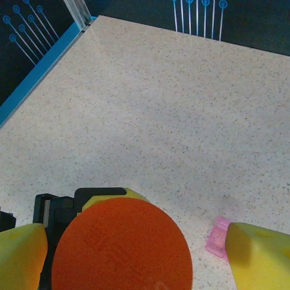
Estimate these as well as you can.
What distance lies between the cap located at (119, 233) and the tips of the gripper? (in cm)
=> 1
